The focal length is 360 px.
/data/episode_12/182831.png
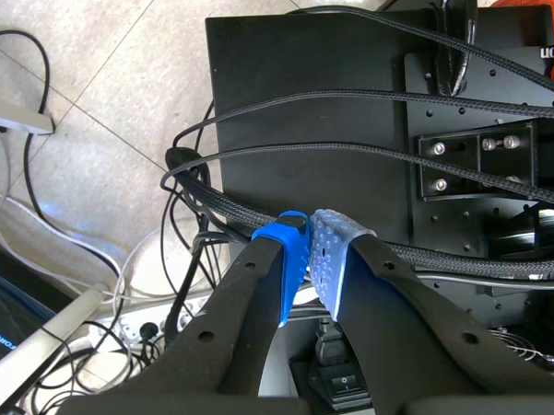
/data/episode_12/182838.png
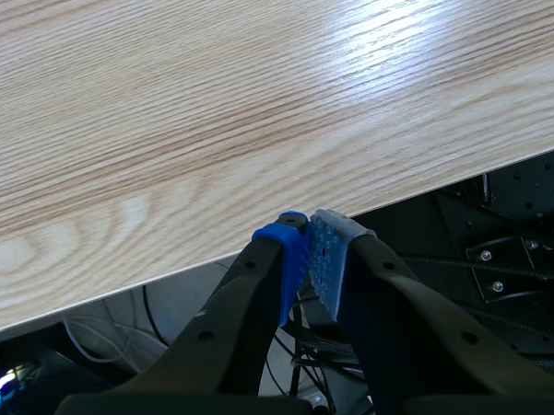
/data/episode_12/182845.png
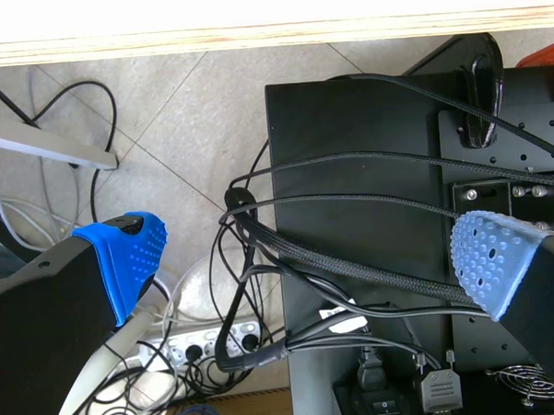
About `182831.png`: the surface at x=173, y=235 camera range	77.7 centimetres.
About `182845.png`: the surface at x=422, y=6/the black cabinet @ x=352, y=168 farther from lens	The black cabinet @ x=352, y=168.
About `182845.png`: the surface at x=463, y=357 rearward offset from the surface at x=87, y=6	23.7 centimetres.
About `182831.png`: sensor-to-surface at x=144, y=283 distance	78.9 centimetres.
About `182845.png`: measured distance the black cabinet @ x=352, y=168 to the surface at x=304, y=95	8.2 centimetres.
